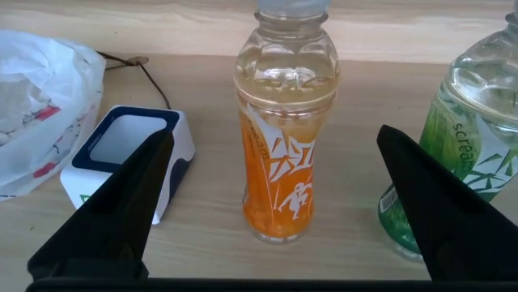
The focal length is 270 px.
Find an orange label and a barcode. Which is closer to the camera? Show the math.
Orange label: at (278, 207), depth ≈ 21.3 cm
Barcode: at (389, 199), depth ≈ 24.3 cm
Comparison: 21.3 < 24.3
Answer: orange label
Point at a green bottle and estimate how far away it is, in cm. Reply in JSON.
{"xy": [470, 132], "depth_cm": 15.5}
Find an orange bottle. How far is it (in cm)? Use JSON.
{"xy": [286, 74], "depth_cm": 14.5}
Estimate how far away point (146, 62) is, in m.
0.573
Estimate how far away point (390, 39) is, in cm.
51.8
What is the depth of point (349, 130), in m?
0.398
